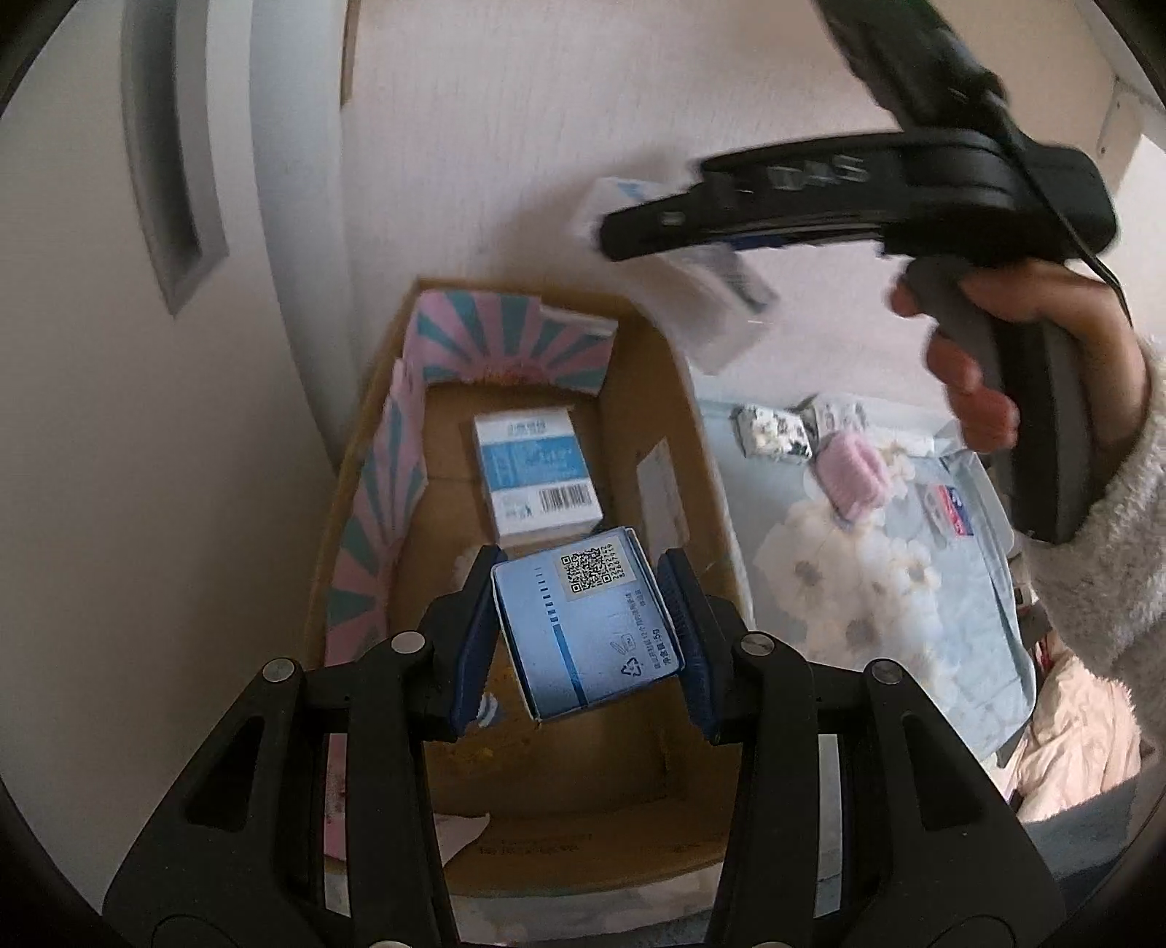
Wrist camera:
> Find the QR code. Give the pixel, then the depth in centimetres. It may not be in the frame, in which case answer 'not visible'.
(x=593, y=568), 10.1 cm
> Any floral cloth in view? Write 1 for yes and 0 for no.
1
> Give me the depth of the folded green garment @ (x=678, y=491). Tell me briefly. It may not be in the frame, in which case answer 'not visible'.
not visible
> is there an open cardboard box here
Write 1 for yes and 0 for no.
1
